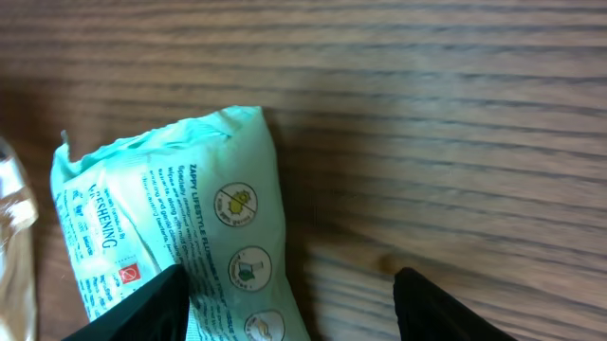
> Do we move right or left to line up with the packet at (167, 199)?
left
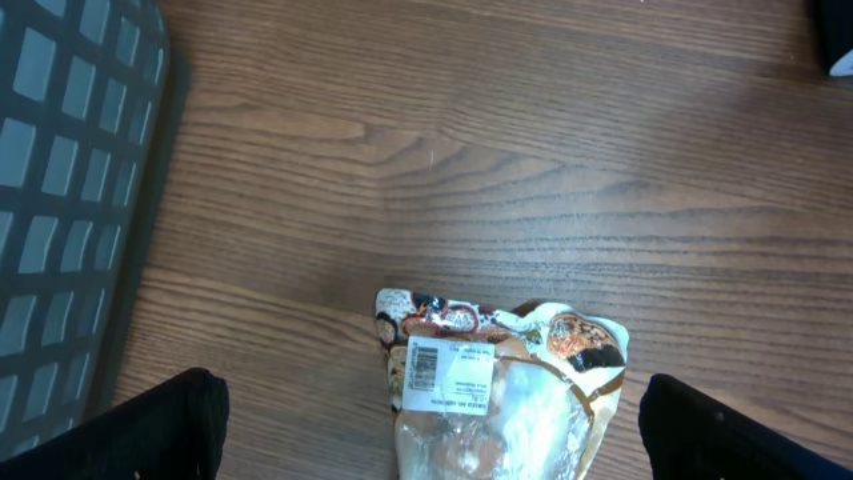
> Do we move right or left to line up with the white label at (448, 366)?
right
